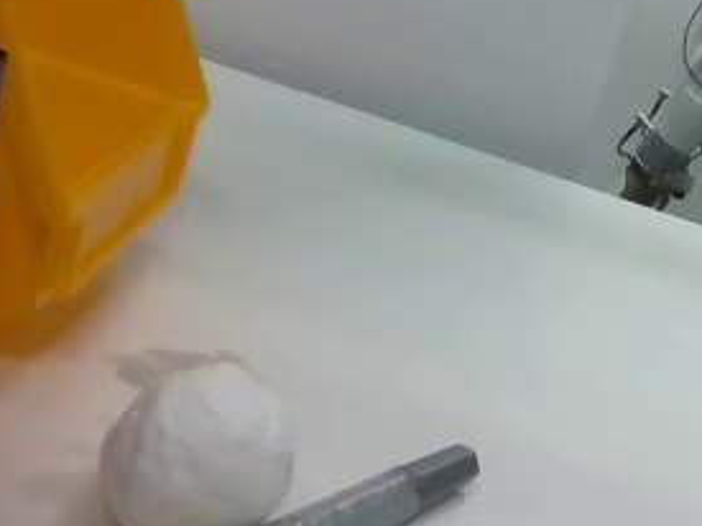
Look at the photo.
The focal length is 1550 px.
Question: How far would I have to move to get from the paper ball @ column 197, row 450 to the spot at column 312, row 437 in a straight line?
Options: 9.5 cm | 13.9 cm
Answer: 9.5 cm

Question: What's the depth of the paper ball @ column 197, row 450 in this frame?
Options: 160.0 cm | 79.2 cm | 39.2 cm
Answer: 39.2 cm

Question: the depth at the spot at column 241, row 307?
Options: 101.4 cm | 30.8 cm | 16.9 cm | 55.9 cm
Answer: 55.9 cm

